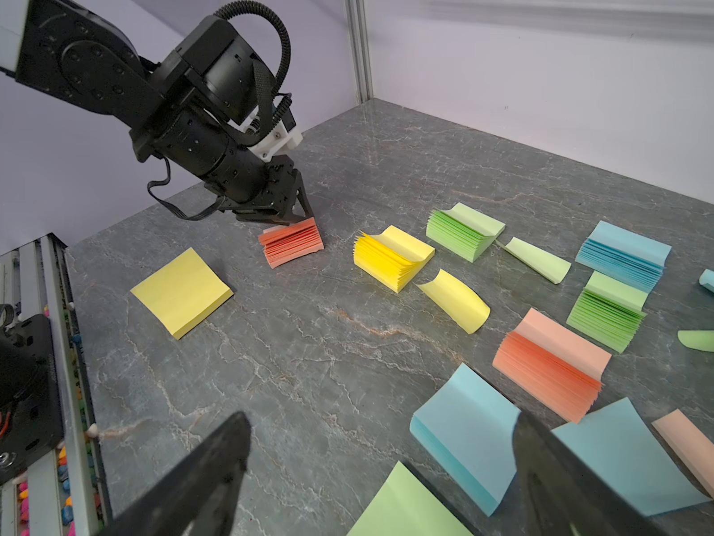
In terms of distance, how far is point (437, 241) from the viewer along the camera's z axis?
40.3 centimetres

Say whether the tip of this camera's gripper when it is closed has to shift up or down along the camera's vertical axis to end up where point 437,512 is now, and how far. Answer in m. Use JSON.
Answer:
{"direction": "down", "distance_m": 0.117}

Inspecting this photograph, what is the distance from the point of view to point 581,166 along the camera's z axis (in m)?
0.470

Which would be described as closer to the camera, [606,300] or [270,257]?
[606,300]

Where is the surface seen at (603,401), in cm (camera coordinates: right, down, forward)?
(21.8, 10.9, 25.1)

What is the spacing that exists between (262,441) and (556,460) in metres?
0.270

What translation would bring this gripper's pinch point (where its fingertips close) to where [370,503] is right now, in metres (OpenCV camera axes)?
(0.003, 0.115, 0.131)

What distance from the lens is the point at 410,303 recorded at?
351 millimetres

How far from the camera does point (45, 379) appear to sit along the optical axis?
0.356 m

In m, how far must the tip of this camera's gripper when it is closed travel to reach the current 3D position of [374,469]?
0.189

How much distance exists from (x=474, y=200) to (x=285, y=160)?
0.284 m

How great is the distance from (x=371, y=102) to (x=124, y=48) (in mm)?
632

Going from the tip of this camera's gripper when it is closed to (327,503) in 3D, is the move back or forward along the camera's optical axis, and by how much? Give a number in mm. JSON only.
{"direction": "forward", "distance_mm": 147}

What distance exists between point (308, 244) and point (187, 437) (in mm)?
234

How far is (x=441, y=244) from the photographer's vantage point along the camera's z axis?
1.317 ft

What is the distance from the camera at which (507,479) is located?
0.215 m

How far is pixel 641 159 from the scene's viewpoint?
415mm

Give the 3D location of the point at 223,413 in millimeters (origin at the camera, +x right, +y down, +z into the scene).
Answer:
(-129, 132, 305)

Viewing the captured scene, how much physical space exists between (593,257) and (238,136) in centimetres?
41.2

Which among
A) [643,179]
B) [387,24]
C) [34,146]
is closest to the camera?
[643,179]

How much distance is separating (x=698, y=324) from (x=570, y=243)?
14.0cm

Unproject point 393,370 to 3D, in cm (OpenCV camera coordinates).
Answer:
(3.8, 9.6, 30.2)

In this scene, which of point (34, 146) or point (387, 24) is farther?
point (387, 24)

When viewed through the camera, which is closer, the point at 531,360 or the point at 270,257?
the point at 531,360

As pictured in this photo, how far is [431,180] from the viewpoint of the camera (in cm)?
50.5

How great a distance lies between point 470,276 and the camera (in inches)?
14.24

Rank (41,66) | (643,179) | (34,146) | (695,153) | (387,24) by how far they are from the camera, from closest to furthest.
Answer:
(41,66) < (695,153) < (643,179) < (34,146) < (387,24)
